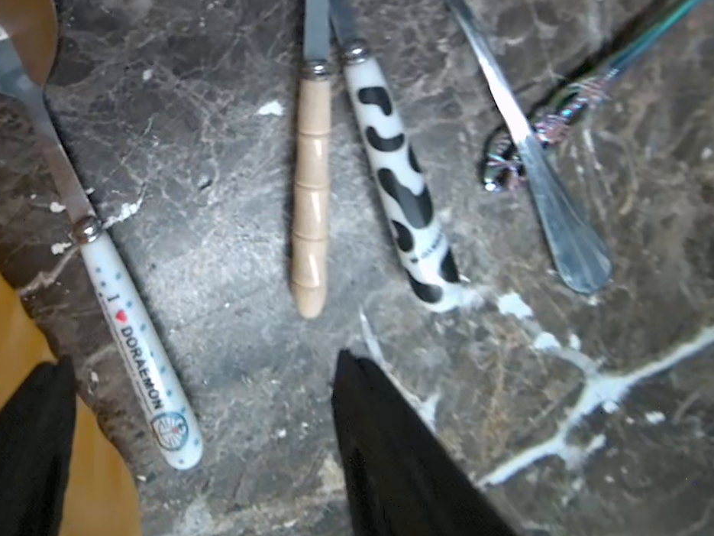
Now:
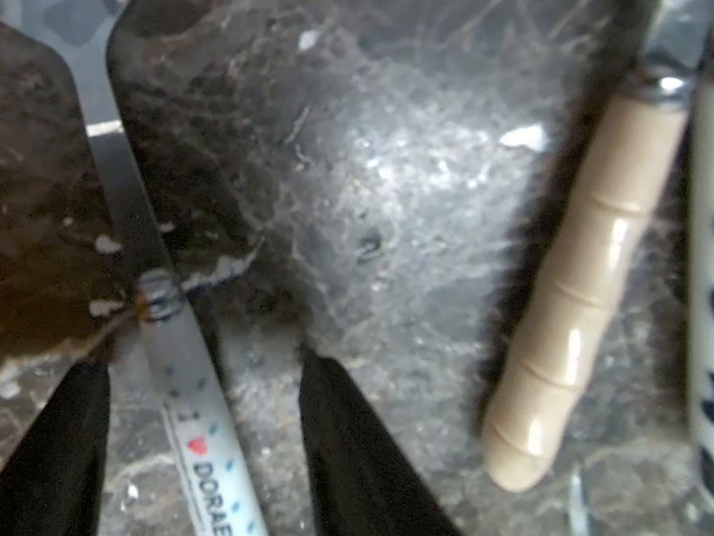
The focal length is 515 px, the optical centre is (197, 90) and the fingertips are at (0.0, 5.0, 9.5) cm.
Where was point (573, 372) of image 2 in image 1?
[319, 230]
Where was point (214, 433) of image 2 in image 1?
[130, 307]
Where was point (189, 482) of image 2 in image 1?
[124, 350]
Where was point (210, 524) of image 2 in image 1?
[137, 369]
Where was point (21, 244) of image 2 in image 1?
[7, 214]
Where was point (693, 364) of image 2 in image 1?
[386, 220]
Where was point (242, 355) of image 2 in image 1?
[145, 265]
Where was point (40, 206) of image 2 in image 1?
[16, 189]
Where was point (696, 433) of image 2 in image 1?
[400, 261]
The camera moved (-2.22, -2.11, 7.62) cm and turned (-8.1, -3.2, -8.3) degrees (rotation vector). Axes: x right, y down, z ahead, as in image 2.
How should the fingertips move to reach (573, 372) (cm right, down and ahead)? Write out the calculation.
Match in image 1: (319, 230)
Lens distortion: small
With the camera's turn undone = (319, 230) rotated by (8.1, 3.2, 8.3) degrees = (330, 174)
Disparity in x = 330 − 573 = -243 px
Pixels from centre = 330 − 197 = 133 px
Depth = (focal length × move right − pixels from centre × move ahead) / disparity = (515 × (-2.22) − 133 × 7.62) / (-243) = (-1143.3 − 1013.46) / (-243) = -2156.76 / (-243) = 8.9 cm
Right of the camera ≈ 6.5 cm
Down from the camera ≈ 4.6 cm
From the fingertips = (right, down, depth) − fingertips = (6.5, 4.6, 8.9) − (0.0, 5.0, 9.5) = (6.5, -0.4, -0.6) cm
Between the fingers? no
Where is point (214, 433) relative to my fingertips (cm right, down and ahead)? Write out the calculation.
Match in image 1: (130, 307)
Lens distortion: small
With the camera's turn undone = (130, 307) rotated by (8.1, 3.2, 8.3) degrees = (138, 216)
Disparity in y = 216 − 433 = -217 px
Pixels from centre = 216 − 90 = 126 px
Depth = (focal length × move down − pixels from centre × move ahead) / disparity = (515 × (-2.11) − 126 × 7.62) / (-217) = (-1086.65 − 960.12) / (-217) = -2046.77 / (-217) = 9.4 cm
Right of the camera ≈ 0.3 cm
Down from the camera ≈ 5.9 cm
From the fingertips = (right, down, depth) − fingertips = (0.3, 5.9, 9.4) − (0.0, 5.0, 9.5) = (0.3, 0.9, -0.1) cm
Between the fingers? yes
